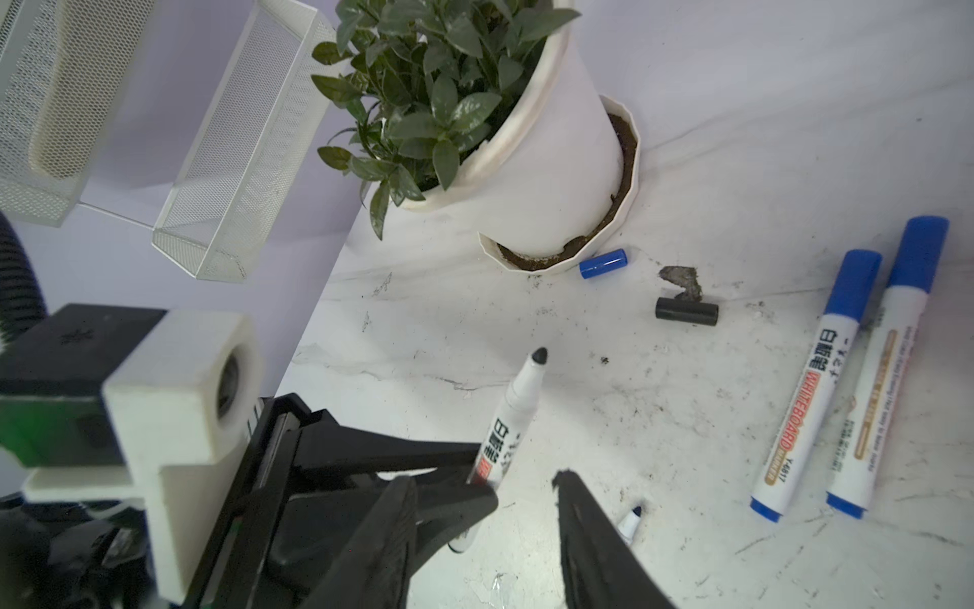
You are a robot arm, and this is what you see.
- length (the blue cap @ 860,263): 3 cm
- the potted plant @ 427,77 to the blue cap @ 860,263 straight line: 24 cm
